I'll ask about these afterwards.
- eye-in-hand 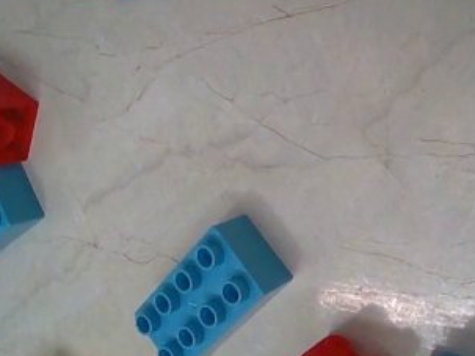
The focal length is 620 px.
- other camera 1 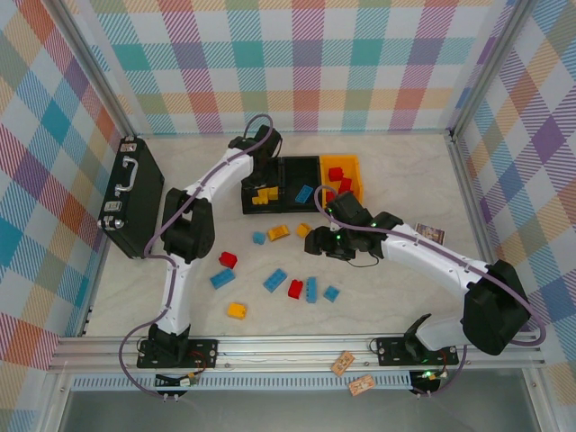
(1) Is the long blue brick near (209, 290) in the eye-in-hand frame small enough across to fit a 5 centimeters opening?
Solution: yes
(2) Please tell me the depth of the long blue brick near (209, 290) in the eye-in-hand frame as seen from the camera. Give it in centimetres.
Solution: 23.0 centimeters
